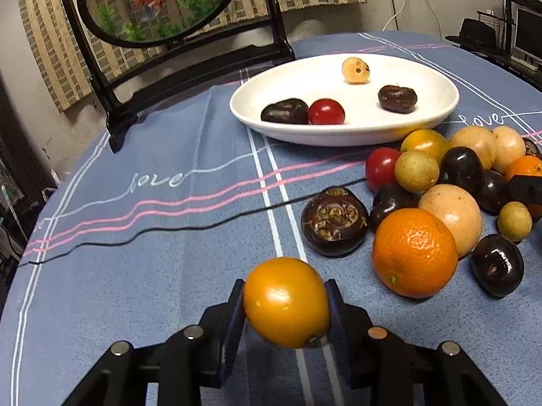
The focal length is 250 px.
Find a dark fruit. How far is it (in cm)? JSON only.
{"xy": [335, 219], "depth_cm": 13.8}
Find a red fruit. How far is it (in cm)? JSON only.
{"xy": [380, 164], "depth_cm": 15.2}
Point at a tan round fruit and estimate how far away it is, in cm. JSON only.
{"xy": [448, 203], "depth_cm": 11.6}
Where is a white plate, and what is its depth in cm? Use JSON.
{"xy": [312, 79], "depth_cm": 31.4}
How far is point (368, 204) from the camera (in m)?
0.16
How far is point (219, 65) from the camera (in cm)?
37.7
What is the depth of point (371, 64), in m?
0.30
